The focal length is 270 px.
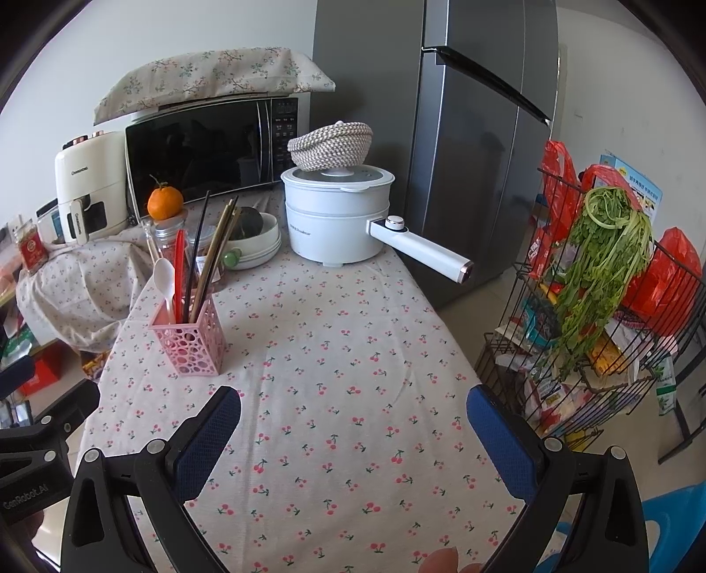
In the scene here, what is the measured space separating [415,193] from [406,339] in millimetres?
384

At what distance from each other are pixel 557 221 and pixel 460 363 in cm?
27.0

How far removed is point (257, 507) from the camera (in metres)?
0.21

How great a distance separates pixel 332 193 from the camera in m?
0.44

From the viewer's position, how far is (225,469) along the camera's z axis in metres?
0.24

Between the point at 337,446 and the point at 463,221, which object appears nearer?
the point at 337,446

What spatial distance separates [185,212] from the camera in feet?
1.57

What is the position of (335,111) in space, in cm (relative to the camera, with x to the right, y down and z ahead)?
(-6.4, -63.5, 70.1)

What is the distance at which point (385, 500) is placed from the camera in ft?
0.74

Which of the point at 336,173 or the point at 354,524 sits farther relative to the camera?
the point at 336,173

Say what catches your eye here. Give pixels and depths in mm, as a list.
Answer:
- pink perforated utensil holder (191, 343): 290 mm
- white electric pot (338, 216): 476 mm
- fridge (477, 132): 542 mm

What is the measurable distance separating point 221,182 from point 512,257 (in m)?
1.24

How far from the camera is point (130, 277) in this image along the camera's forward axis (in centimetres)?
53.2

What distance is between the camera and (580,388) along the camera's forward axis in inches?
11.32

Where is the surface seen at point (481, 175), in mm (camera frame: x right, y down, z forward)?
(361, -386, 648)

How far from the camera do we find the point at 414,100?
478 mm

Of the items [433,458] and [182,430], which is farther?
[433,458]

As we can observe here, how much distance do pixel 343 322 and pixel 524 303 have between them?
1.086ft
